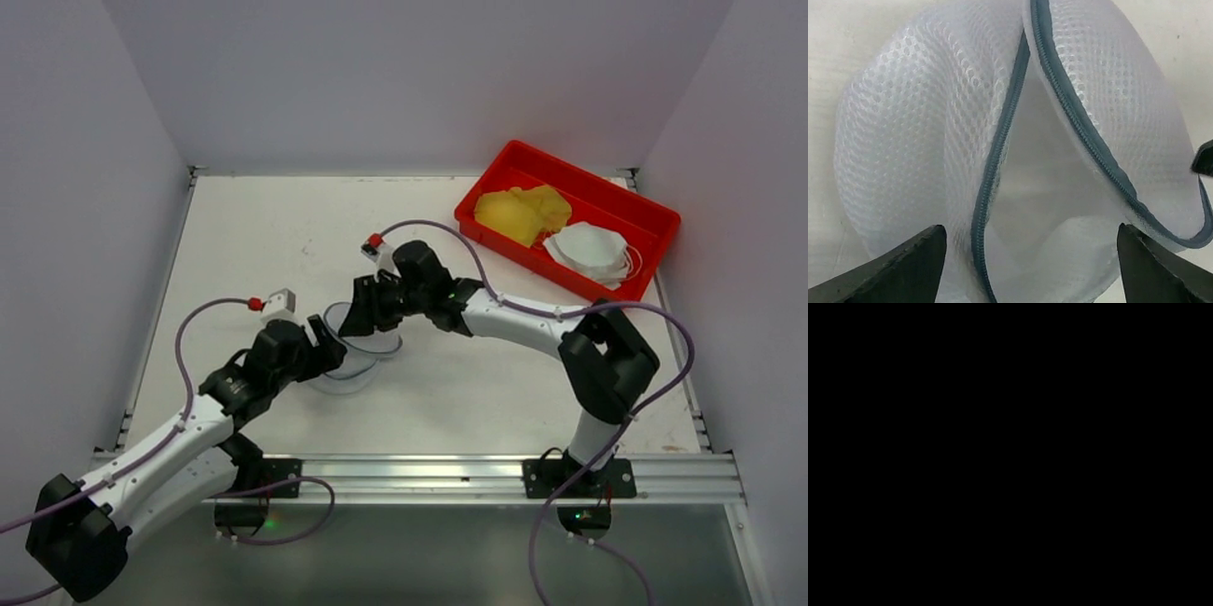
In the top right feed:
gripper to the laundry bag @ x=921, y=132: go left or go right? left
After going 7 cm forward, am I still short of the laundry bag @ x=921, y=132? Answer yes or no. no
